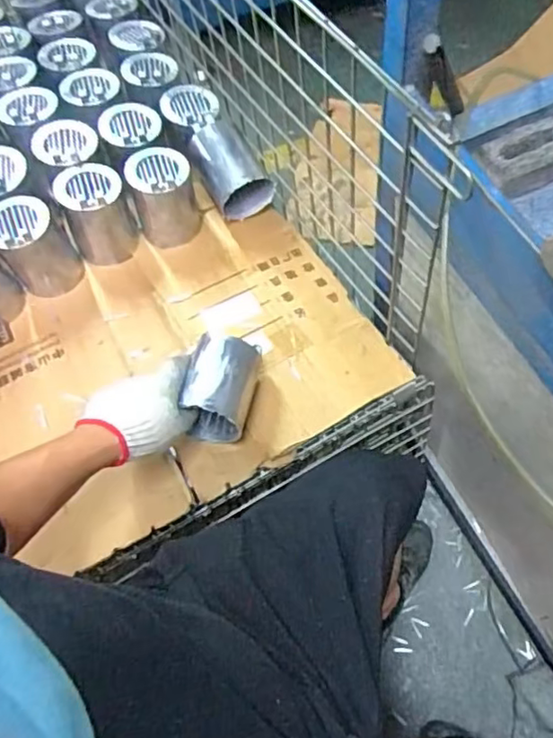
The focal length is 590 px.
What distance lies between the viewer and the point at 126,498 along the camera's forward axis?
747 mm

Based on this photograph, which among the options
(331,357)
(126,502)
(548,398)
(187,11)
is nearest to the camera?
(548,398)

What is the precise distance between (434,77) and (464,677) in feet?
3.281

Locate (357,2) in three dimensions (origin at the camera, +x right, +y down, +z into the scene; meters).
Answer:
(0.263, -1.129, 1.892)

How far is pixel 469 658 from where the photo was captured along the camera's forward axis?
1062 mm

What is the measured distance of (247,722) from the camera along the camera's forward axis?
0.368 metres

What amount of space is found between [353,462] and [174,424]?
22.0 centimetres

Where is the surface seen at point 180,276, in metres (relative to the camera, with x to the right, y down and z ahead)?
(-0.137, -0.135, 0.928)

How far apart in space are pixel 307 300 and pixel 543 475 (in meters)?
0.422

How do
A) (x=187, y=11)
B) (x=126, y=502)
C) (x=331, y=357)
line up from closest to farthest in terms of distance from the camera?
1. (x=126, y=502)
2. (x=331, y=357)
3. (x=187, y=11)

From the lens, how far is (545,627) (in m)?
0.922

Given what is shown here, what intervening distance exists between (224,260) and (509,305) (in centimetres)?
46.8

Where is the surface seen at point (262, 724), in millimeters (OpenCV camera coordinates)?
(-8, 232, 375)

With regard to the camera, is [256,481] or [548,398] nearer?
[548,398]

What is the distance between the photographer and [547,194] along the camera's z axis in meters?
0.724

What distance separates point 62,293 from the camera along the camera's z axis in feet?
3.057

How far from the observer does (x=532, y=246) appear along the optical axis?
0.524 meters

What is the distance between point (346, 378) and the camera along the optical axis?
819 mm

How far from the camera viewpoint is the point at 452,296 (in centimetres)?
73.2

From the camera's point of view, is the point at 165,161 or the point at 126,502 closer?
the point at 126,502

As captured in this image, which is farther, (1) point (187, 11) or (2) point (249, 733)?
(1) point (187, 11)

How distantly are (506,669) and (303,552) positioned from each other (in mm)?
687

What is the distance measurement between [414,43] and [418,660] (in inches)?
39.89
